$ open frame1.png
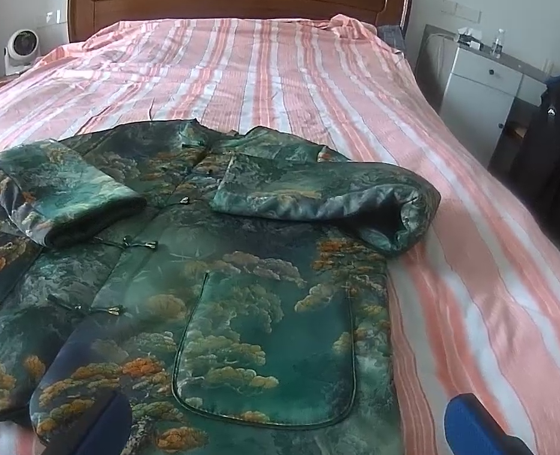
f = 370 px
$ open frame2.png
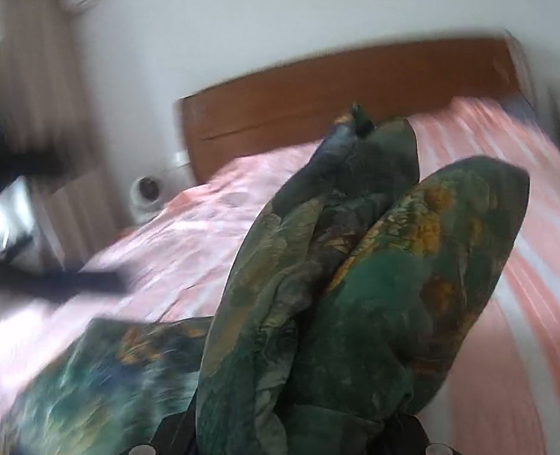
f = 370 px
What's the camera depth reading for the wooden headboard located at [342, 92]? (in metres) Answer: 1.71 m.
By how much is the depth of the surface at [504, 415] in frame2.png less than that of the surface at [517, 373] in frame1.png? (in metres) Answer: 0.05 m.
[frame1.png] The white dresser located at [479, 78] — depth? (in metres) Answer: 1.60 m.
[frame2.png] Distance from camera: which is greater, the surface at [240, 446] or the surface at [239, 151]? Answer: The surface at [239, 151].
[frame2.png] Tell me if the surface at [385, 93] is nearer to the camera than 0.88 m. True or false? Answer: False.
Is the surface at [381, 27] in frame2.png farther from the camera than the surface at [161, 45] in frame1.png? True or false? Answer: True.
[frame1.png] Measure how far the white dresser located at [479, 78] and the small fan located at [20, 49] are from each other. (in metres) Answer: 2.46 m.
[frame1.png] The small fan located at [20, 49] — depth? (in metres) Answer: 1.51 m.
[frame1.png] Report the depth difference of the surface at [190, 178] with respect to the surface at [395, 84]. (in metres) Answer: -0.89 m.
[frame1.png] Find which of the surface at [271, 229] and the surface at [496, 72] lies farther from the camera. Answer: The surface at [496, 72].
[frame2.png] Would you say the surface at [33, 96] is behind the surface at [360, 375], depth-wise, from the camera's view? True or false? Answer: True.
